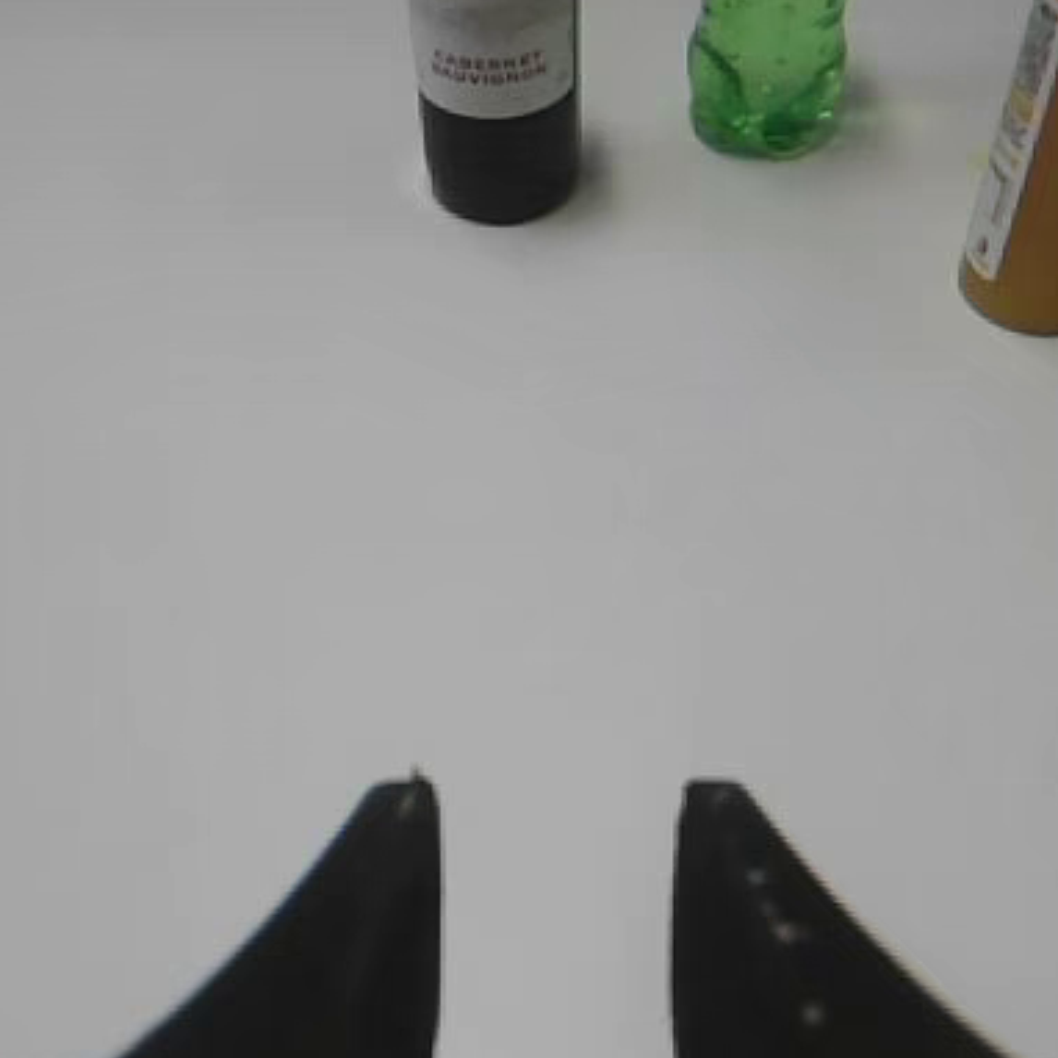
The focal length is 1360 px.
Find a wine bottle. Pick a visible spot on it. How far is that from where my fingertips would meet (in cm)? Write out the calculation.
Where the fingertips would meet: at (556, 890), depth ≈ 12.0 cm
Wine bottle: at (491, 65), depth ≈ 49.3 cm
Forward = object depth - fingertip depth = 49.3 - 12.0 = 37.3 cm
Right of the fingertips ≈ -1.7 cm
Down from the fingertips ≈ -19.8 cm
Distance = √(forward² + right² + down²) = √(37.3² + (-1.7)² + (-19.8)²) = 42.3 cm
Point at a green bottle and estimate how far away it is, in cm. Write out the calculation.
Pixel: (774, 23)
Edge pixels: (696, 17), (845, 32)
Size in pixels = √((845 - 696)² + (32 - 17)²) = 150 px
Actual size ≈ 5.8 cm
Depth = focal length × actual size / size in pixels = 1360 × 5.8 / 150 = 52.6 cm
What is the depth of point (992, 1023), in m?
0.333
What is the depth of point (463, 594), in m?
0.426
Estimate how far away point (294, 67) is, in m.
0.624
